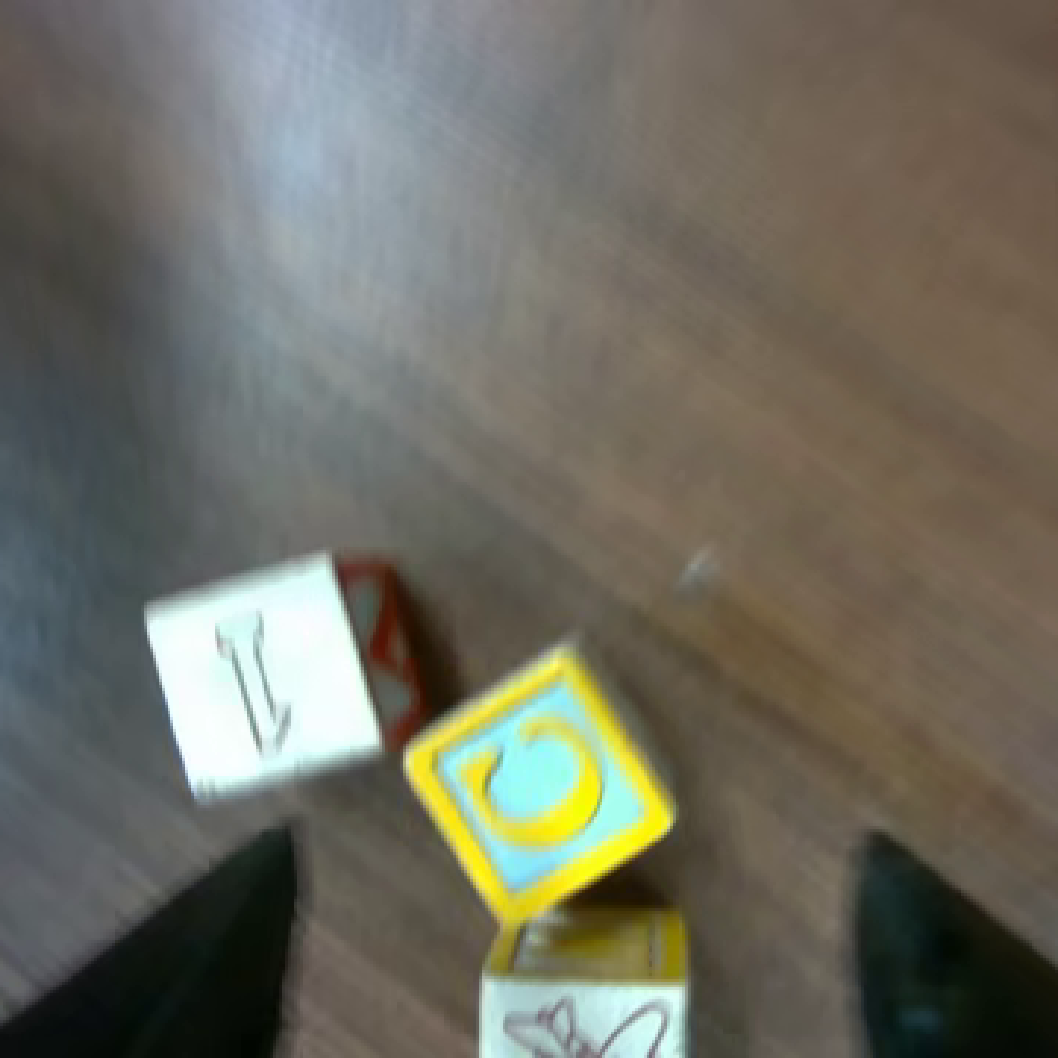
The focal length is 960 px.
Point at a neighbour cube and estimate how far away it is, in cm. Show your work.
Position in the image: (589, 968)
Endpoints: (483, 983), (686, 983)
Size in pixels = 686 - 483 = 203 px
Actual size ≈ 2.9 cm
Distance = focal length * actual size / size in pixels = 960 * 2.9 / 203 = 13.7 cm
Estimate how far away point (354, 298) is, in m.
0.169
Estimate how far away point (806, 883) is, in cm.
16.0
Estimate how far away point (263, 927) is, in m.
0.083
